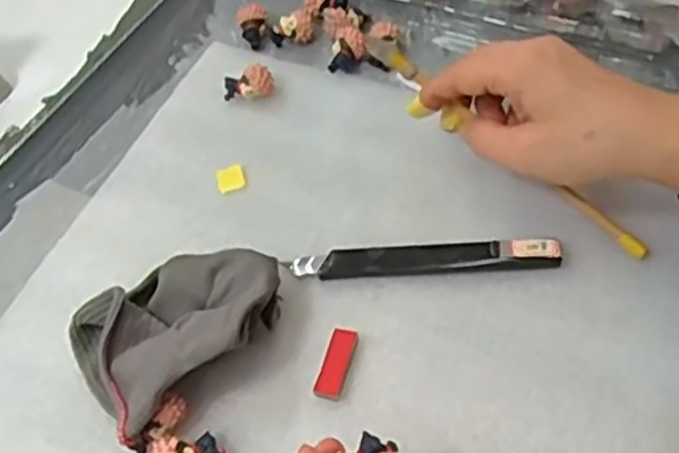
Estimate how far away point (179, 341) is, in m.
0.338
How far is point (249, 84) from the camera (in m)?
0.459
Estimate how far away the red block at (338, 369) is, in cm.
36.0
